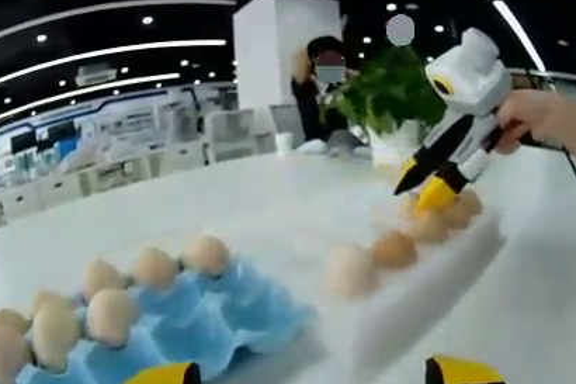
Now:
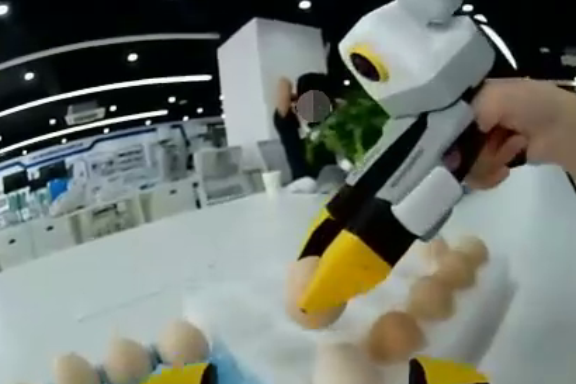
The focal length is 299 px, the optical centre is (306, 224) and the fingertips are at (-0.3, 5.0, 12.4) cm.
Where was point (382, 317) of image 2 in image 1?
[384, 233]
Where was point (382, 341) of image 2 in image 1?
[383, 251]
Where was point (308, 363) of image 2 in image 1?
[318, 267]
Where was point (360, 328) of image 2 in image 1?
[365, 241]
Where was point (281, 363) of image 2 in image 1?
[295, 268]
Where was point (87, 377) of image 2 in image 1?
[116, 281]
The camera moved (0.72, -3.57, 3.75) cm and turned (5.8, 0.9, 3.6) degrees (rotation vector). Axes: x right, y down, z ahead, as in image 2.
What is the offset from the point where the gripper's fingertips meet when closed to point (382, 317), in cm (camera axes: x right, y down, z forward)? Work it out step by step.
Same point in image 1: (384, 233)
Lens distortion: too large to triangulate
Depth by eye ≈ 19.3 cm
Right of the camera ≈ 5.2 cm
Down from the camera ≈ 6.4 cm
Offset = (right, down, depth) - fingertips = (5.2, 6.4, 19.3) - (-0.3, 5.0, 12.4) = (5.5, 1.4, 6.9) cm
Between the fingers? no
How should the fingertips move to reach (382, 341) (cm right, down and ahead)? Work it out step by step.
Same point in image 1: (383, 251)
Lens distortion: too large to triangulate
Depth by eye ≈ 17.6 cm
Right of the camera ≈ 4.9 cm
Down from the camera ≈ 7.4 cm
Offset = (right, down, depth) - fingertips = (4.9, 7.4, 17.6) - (-0.3, 5.0, 12.4) = (5.2, 2.4, 5.2) cm
Between the fingers? no
